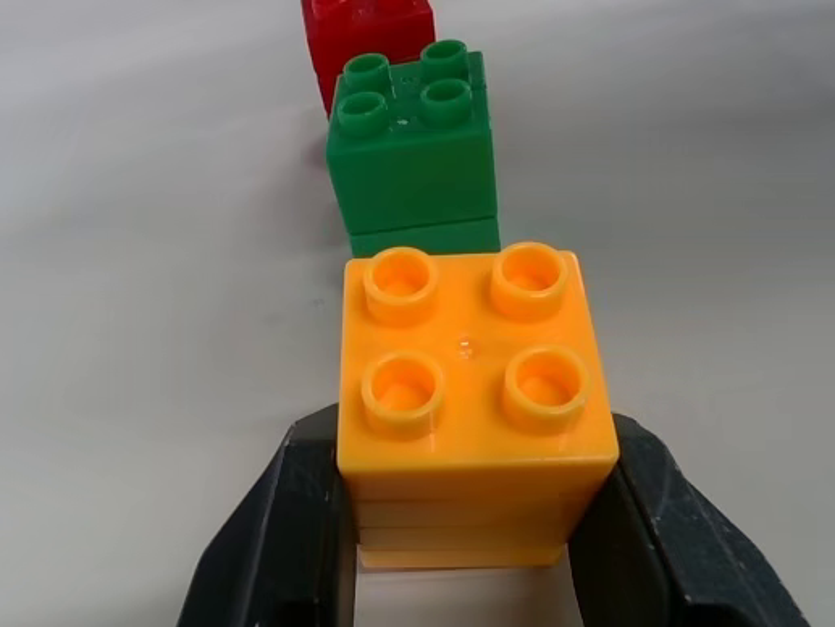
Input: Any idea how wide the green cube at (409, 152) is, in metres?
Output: 0.028
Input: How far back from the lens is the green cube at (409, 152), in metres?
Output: 0.108
